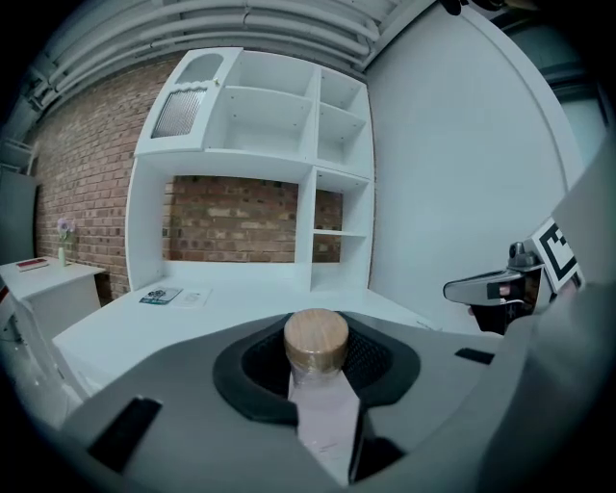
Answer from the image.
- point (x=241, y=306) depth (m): 0.41
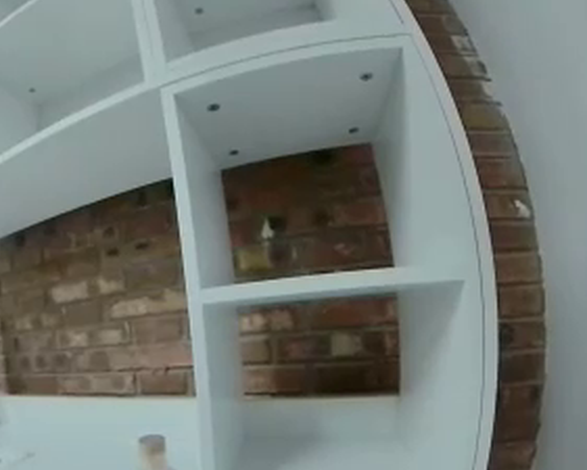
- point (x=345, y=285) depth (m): 0.30
